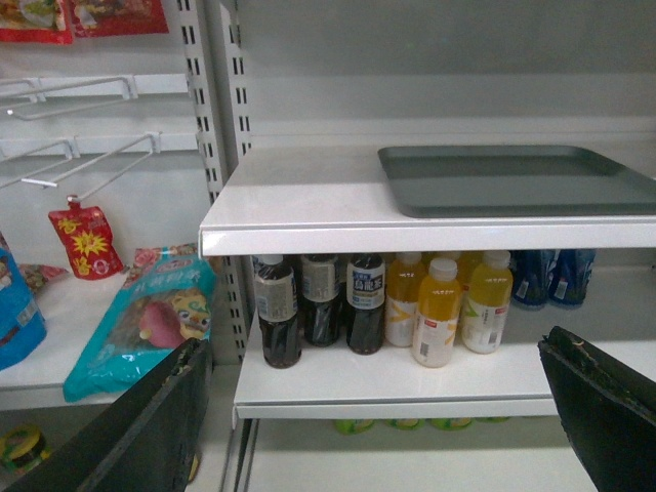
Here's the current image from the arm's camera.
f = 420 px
Let me know the depth of the surface at (59, 327). Report lengths in centimeters. Just the number.

70.0

Could you tell me how far apart the surface at (422, 394) and the surface at (59, 327) really are in centimeters? Just the number.

61.4

What depth would a depth sensor at the camera report for the surface at (34, 112) in centimeters? Just the number.

71.8

